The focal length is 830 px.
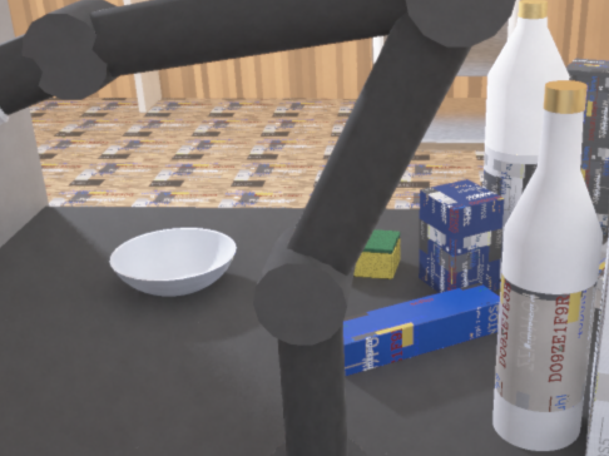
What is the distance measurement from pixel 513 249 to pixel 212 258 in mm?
486

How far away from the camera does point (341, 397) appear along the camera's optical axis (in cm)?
59.7

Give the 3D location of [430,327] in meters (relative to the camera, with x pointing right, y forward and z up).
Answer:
(0.126, 0.823, -0.099)

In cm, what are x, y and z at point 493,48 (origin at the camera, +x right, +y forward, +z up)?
(53.7, 236.9, 51.1)

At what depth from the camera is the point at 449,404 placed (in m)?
0.751

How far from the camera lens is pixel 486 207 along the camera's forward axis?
899mm

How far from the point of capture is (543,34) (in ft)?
2.886

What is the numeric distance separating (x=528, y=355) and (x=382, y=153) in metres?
0.245

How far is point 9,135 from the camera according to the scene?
1.161 metres

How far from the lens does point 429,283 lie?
0.965 m

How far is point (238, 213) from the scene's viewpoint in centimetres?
120.2

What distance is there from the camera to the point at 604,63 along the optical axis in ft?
3.404

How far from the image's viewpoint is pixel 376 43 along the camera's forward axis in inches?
94.62

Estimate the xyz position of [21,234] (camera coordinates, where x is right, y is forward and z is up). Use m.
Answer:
(-0.382, 1.168, -0.010)
